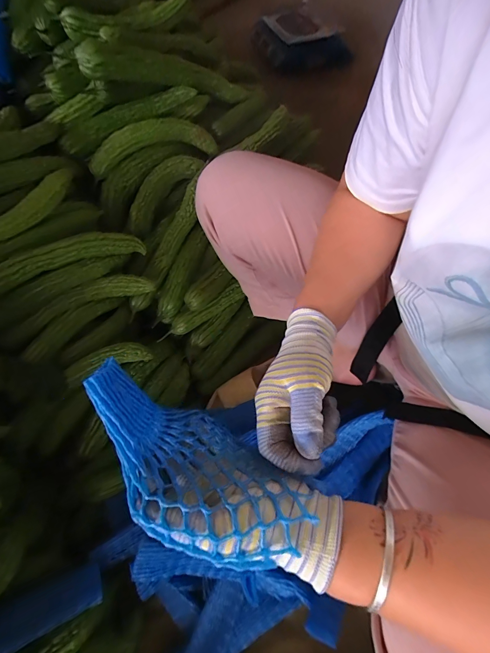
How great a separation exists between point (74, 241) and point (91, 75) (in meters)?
0.255

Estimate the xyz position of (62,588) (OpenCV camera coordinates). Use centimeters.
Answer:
(-23.7, 34.1, 40.9)

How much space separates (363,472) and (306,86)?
1.281 meters

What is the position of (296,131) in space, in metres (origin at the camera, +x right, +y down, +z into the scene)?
(0.115, -0.431, 0.695)

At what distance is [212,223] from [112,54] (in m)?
0.326

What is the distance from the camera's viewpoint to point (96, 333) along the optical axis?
585 mm

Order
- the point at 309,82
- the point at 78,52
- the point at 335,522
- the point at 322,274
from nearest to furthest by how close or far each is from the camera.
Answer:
the point at 335,522 < the point at 322,274 < the point at 78,52 < the point at 309,82

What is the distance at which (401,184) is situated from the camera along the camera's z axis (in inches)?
11.26

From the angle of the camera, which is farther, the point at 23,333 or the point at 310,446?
the point at 23,333

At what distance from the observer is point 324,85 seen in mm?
1171

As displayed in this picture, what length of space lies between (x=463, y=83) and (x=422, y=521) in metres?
0.277

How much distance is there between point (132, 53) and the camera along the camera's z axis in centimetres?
50.8

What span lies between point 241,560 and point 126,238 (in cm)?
50.2

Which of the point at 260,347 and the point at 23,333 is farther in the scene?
the point at 260,347

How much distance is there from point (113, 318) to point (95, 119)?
354mm

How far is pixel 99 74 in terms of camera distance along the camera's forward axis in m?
0.490

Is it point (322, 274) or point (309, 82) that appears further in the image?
point (309, 82)

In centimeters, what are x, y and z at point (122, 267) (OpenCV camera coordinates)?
(-22.8, -11.1, 58.7)

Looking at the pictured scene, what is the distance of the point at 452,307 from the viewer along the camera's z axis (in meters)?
0.267

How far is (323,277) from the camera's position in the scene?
32.4cm

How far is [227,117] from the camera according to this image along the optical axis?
0.643m

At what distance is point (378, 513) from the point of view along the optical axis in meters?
0.227

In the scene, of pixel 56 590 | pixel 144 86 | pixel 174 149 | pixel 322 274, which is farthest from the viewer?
pixel 174 149
